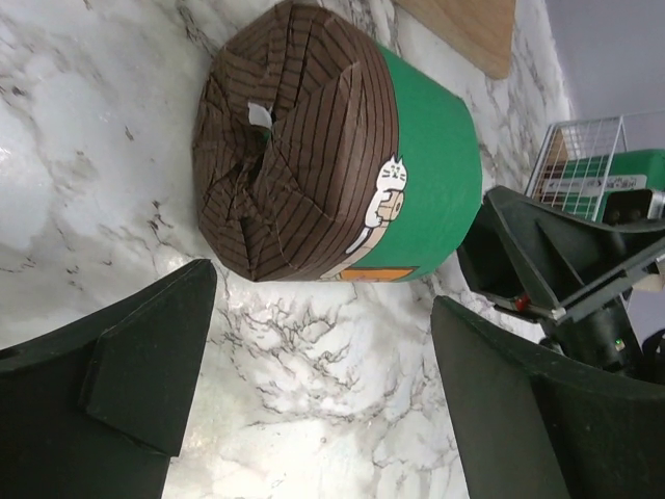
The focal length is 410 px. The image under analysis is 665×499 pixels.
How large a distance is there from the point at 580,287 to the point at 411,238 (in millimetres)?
133

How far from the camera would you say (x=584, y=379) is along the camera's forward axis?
77mm

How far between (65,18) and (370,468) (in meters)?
0.351

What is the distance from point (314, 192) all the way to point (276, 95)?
4.1cm

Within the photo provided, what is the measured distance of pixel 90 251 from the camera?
0.579 feet

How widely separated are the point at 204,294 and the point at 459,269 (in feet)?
1.037

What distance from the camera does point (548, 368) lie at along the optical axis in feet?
0.279

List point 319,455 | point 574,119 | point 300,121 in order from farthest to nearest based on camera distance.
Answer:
point 574,119 → point 319,455 → point 300,121

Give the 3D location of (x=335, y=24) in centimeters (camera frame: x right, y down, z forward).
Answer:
(0.0, -8.0, 14.0)

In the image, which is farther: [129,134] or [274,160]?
[129,134]

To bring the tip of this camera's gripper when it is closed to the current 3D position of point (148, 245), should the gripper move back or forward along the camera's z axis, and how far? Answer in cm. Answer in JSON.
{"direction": "forward", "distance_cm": 4.4}

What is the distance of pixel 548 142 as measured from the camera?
535 mm

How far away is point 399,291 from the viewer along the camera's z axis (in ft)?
1.117

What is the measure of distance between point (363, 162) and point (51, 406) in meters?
0.111

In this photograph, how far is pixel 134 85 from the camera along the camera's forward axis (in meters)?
0.182

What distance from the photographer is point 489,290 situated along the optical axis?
309 mm

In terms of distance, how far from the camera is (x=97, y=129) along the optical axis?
17.4 centimetres

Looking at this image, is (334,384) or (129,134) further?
(334,384)

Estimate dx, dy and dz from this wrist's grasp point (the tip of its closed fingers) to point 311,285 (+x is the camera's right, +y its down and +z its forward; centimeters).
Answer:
(-1.0, 0.2, 12.1)

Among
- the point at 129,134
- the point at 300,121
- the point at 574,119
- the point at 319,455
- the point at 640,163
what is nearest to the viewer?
the point at 300,121

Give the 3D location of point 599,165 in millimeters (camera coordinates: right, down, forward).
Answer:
(312, -105, 477)

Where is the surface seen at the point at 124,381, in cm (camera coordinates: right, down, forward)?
(-4.3, 2.6, 8.3)

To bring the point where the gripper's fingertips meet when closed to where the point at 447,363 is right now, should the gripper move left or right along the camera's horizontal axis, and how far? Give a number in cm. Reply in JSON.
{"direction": "right", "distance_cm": 4.4}

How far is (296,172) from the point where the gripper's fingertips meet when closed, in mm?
49

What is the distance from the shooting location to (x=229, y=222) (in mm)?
179

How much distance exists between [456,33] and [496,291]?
224 mm

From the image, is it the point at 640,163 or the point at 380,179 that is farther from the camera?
the point at 640,163
